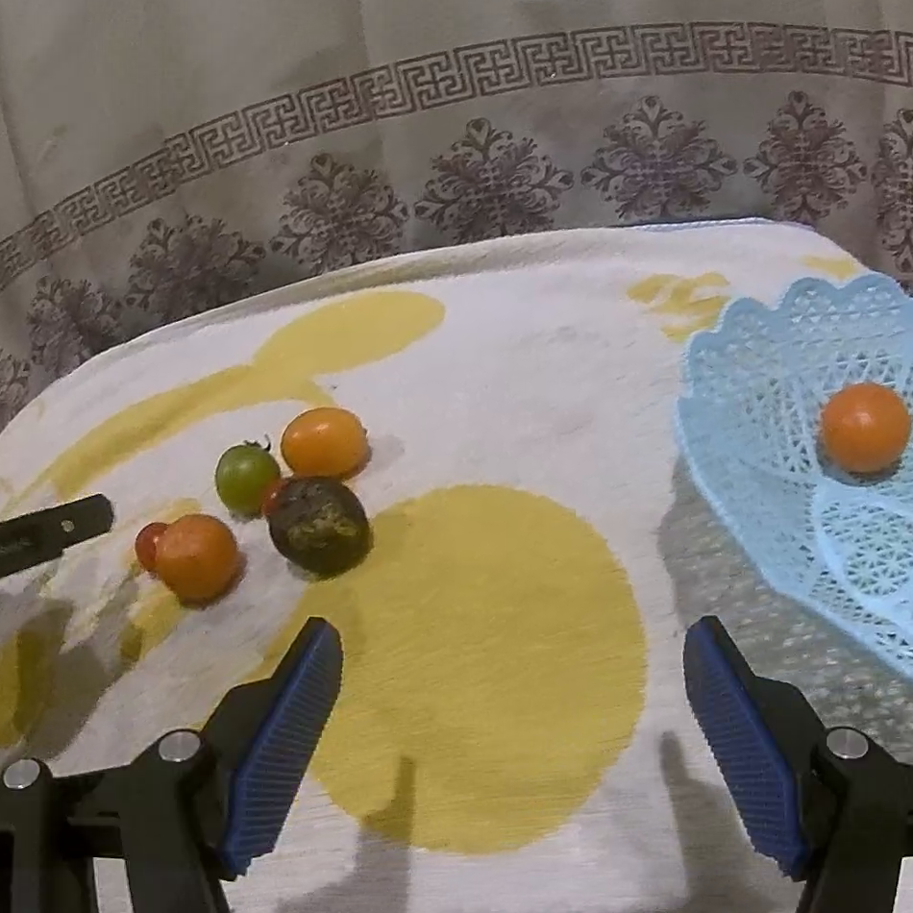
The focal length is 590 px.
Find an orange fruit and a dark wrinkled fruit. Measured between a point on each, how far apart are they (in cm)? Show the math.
Orange fruit: pixel (863, 425), depth ≈ 19.8 cm
Dark wrinkled fruit: pixel (319, 525), depth ≈ 22.6 cm
Gap across the image ≈ 21.5 cm
Depth gap = 22.6 - 19.8 = 2.8 cm
Total distance = sqrt(gap across the image^2 + depth gap^2) = sqrt(21.5^2 + 2.8^2) = 21.7 cm
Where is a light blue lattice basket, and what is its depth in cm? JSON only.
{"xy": [896, 559], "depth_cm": 17.6}
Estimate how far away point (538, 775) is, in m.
0.16
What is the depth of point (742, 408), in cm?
21.3
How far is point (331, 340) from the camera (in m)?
0.41
